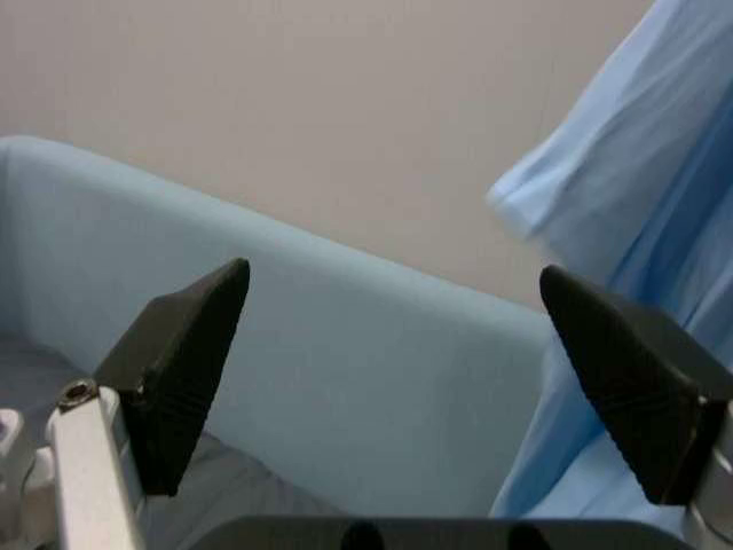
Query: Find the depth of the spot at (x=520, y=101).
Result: 715 mm
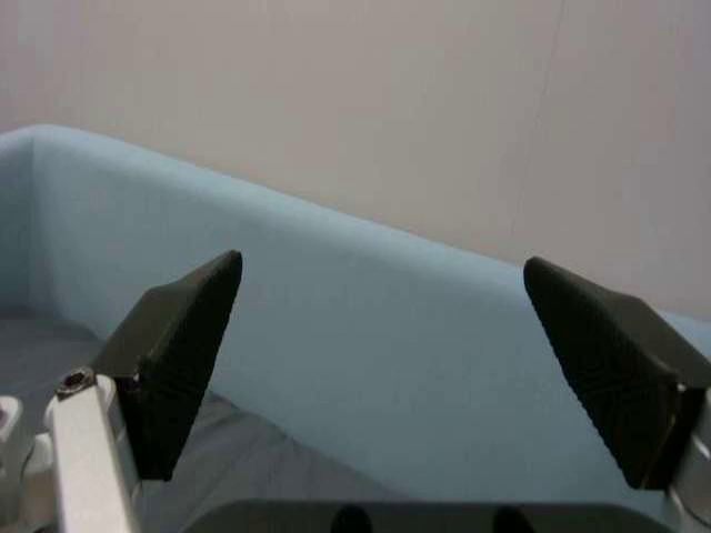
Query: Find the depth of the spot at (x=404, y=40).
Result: 742 mm
